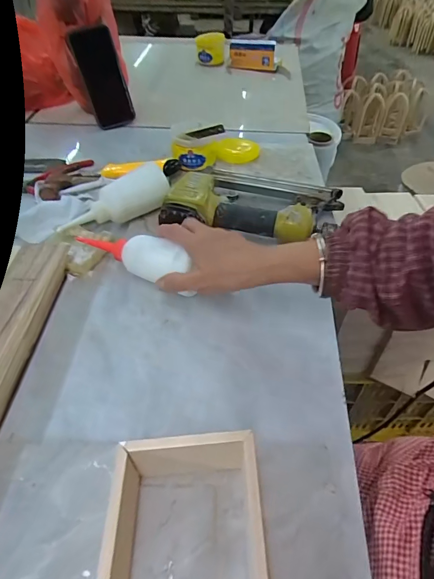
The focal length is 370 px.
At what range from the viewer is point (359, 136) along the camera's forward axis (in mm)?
2144

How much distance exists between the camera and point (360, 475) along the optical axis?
0.36 m

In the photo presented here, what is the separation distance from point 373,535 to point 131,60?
1406mm

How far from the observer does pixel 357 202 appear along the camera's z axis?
823 millimetres

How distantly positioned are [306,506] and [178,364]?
0.17m

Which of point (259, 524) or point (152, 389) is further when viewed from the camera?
point (152, 389)

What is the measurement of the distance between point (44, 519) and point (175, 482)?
10.4 cm

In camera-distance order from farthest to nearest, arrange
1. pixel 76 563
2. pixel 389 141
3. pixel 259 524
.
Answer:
pixel 389 141
pixel 76 563
pixel 259 524

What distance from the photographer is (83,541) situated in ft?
0.93

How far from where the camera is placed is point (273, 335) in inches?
16.48

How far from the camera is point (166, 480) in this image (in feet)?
1.01

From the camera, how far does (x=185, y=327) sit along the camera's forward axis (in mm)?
428

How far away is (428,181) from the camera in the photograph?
4.406 feet

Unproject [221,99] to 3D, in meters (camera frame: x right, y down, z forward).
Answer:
(0.012, -0.569, 1.118)

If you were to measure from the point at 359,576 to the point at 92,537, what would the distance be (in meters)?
0.20

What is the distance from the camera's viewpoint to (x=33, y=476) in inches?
12.34

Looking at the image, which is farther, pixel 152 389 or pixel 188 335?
pixel 188 335

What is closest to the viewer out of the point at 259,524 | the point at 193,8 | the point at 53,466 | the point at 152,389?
the point at 259,524

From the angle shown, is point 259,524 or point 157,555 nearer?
point 259,524

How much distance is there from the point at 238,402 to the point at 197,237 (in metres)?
0.18

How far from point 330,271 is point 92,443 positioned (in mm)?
264

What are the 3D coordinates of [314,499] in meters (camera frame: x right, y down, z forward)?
(0.078, 0.169, 0.300)

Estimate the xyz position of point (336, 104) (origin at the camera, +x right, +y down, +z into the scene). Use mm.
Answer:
(615, -950, 1917)
